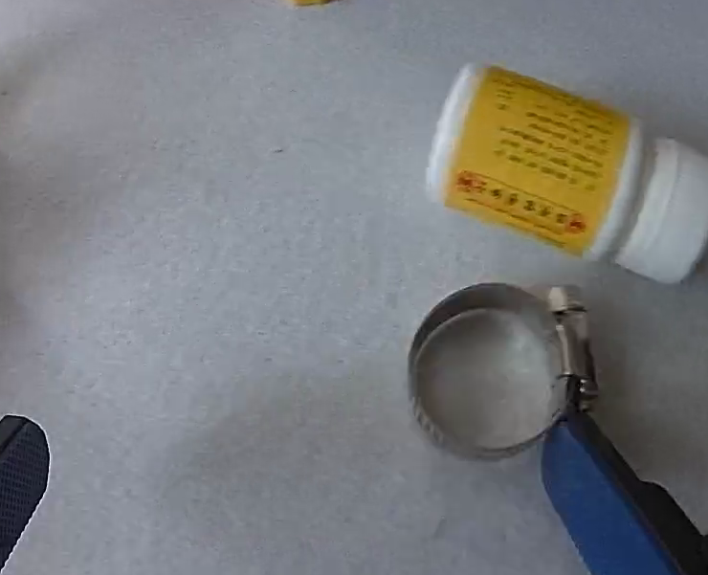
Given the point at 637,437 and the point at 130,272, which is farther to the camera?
the point at 130,272

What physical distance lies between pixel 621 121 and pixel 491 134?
0.096ft

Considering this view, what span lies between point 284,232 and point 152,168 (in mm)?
46

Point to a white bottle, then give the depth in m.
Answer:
(576,176), 0.110 m

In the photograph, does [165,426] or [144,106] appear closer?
[165,426]

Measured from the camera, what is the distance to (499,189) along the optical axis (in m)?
0.116

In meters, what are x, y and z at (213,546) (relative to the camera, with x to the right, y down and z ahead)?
(-0.028, 0.054, 0.112)

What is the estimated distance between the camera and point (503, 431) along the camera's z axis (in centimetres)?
11.9

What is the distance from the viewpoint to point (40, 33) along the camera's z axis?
0.196 meters

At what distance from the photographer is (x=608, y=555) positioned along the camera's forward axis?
8.5 centimetres

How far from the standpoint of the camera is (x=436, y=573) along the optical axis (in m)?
0.107

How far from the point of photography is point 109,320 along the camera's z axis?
0.449 ft

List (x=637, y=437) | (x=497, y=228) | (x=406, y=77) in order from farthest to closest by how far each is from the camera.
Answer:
(x=406, y=77) > (x=497, y=228) > (x=637, y=437)

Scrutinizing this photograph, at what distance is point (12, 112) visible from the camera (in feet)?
0.577

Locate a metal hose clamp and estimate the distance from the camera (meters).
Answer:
[490,372], 0.125 meters

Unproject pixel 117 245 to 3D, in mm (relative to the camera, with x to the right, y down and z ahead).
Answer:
(-62, -11, 146)

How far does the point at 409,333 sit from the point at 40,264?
0.101 meters

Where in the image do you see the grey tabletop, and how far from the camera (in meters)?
[212, 195], 0.151 meters

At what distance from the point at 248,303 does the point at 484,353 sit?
0.182 ft

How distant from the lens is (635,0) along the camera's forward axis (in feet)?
0.579
